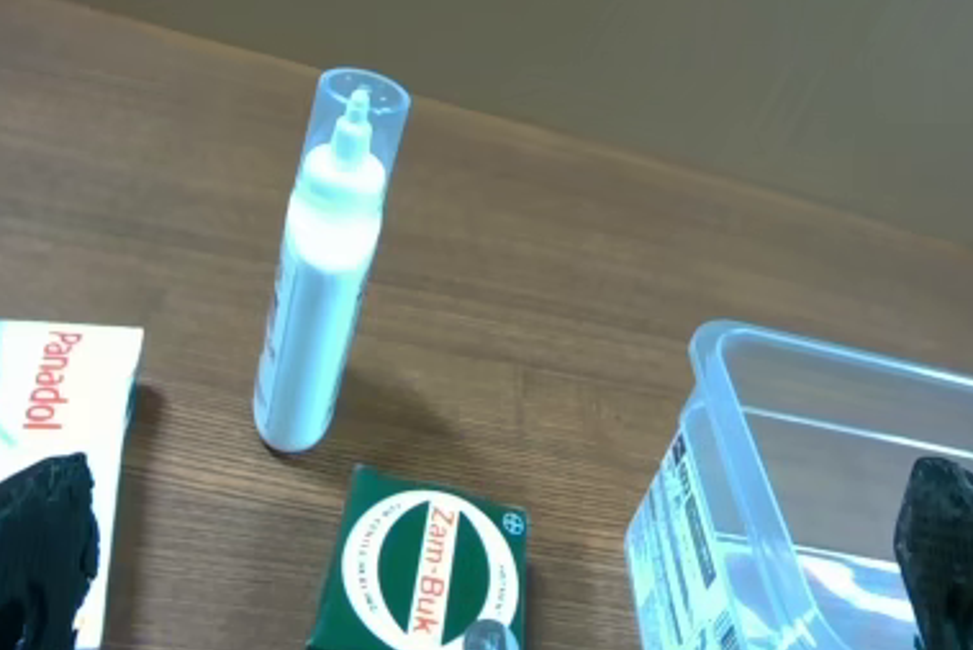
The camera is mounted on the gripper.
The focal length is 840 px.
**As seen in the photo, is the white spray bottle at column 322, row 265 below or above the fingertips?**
Above.

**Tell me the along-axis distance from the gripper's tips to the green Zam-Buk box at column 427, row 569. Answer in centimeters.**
10.8

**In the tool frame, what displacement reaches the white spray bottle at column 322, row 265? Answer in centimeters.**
5.7 to the left, 6.0 down, 15.6 forward

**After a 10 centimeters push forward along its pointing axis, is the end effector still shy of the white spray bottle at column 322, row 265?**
Yep.

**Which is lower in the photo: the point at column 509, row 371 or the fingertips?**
The fingertips.

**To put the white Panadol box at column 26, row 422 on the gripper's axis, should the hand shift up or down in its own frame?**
down

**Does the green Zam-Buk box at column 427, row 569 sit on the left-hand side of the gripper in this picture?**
Yep.

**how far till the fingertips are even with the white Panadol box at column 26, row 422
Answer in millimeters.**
123

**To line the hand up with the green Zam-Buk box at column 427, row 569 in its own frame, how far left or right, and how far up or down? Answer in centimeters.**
2.3 to the left, 13.8 down

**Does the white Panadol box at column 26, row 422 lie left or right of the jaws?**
left

